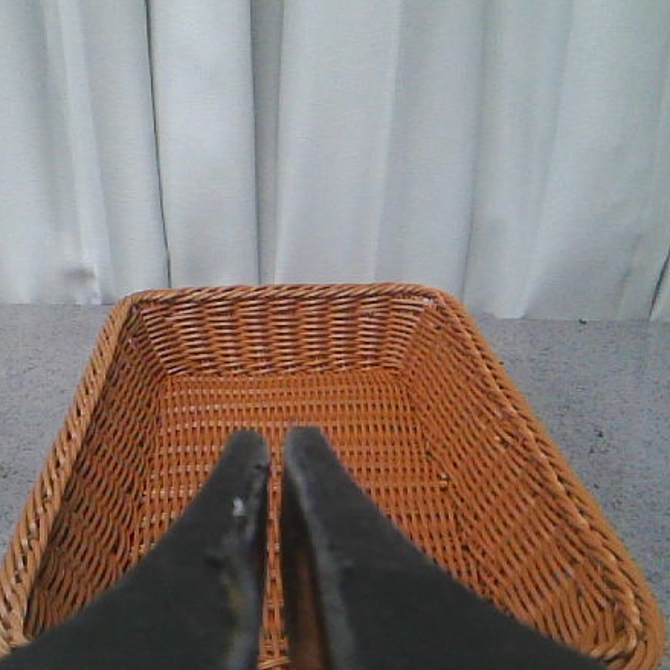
Measured along the approach axis, the fingertips are short of the brown wicker basket near (388, 367) by 15.5 in.
For the fingers to line up with the brown wicker basket near (388, 367), the hand should shift 3.5 in to the right.
